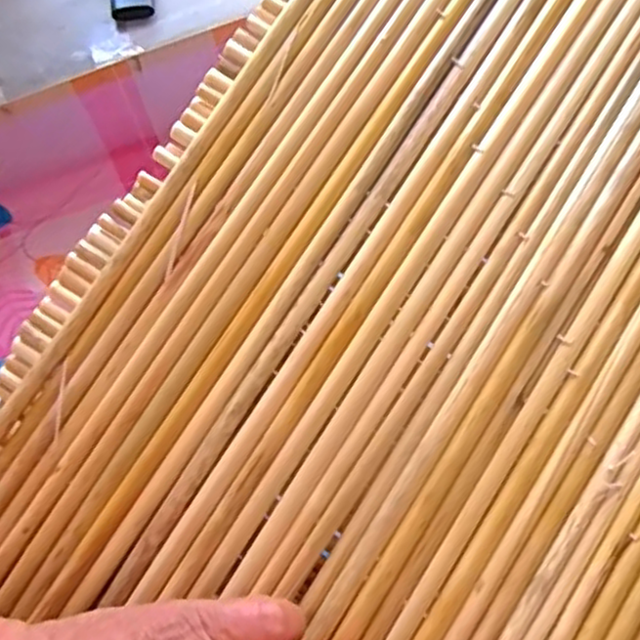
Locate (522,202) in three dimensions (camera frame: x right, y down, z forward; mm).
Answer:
(89, -52, 306)

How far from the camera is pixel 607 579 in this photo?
0.28m

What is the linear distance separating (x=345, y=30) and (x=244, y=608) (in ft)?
0.81

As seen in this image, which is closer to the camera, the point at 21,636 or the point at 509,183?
the point at 21,636

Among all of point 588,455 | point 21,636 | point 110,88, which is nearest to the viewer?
point 21,636

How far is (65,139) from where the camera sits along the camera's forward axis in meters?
0.75

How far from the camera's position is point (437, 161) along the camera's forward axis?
309 mm

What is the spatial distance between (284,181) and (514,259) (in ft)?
0.35

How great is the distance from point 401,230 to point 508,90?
3.16 inches

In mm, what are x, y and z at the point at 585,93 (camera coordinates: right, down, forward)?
(119, -102, 309)

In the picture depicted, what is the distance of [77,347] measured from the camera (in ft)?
1.03

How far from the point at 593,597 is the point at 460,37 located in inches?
9.59

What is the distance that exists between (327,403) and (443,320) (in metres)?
0.06

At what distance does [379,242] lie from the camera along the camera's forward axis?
308mm

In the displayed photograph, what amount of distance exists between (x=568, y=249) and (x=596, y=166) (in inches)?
1.56

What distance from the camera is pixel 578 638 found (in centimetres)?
28.2

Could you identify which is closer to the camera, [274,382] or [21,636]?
[21,636]

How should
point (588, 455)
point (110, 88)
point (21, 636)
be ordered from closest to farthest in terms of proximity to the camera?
point (21, 636)
point (588, 455)
point (110, 88)

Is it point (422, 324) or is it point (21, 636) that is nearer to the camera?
point (21, 636)

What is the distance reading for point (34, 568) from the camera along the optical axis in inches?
11.85

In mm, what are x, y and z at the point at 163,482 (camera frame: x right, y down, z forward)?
(-66, 68, 302)

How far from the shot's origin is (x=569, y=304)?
0.977 ft

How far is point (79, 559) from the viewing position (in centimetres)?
29.9
